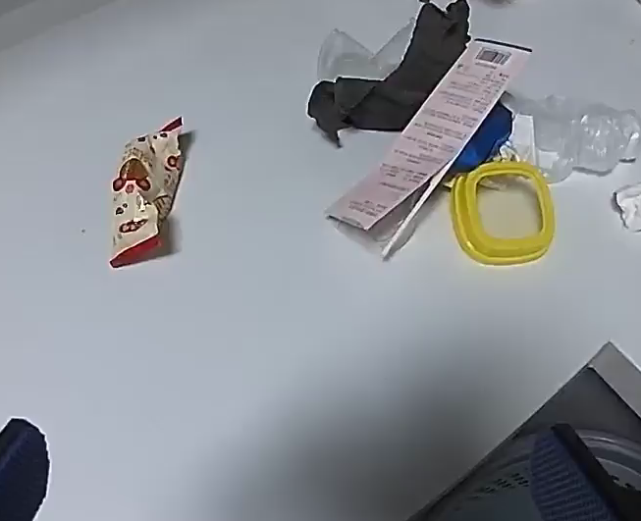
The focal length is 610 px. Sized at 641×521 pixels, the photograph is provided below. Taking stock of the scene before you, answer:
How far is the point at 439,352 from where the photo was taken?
0.351 meters

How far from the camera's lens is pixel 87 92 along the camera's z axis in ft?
1.639

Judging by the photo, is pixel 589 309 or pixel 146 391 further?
pixel 589 309

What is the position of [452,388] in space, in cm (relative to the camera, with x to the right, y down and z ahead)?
(7.7, 7.4, 33.8)

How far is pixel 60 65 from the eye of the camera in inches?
20.87

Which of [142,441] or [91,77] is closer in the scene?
[142,441]

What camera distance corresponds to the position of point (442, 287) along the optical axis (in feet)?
1.244

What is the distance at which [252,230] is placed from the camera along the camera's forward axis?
1.328 ft

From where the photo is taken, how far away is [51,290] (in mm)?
373

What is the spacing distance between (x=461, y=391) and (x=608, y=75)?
38.0 centimetres

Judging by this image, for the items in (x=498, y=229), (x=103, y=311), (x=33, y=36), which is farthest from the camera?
(x=33, y=36)

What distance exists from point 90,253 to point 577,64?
0.475 meters

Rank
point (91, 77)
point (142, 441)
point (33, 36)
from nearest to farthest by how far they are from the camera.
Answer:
point (142, 441) < point (91, 77) < point (33, 36)

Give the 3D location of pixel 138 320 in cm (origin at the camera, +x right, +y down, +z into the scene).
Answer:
(-11.3, 3.7, 36.2)

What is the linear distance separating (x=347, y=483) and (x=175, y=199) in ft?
0.764

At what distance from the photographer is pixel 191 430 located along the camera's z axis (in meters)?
0.320

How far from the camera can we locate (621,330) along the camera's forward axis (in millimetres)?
360

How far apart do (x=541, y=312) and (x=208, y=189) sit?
245 mm

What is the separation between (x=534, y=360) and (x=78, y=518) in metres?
0.279

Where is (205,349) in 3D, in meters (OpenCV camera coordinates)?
(-0.068, 0.053, 0.351)

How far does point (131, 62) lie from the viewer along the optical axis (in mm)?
528

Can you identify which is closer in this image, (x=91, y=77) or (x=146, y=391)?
(x=146, y=391)

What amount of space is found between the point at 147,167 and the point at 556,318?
29.3cm
